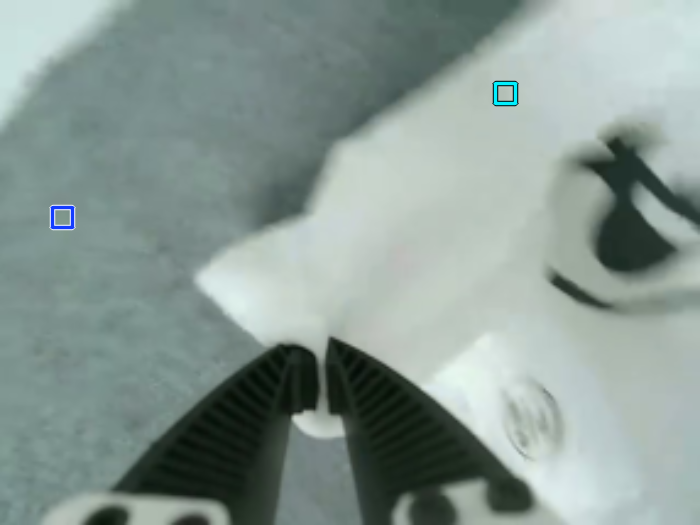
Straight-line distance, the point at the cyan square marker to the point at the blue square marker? 23.2cm
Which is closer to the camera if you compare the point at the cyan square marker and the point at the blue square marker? the point at the cyan square marker
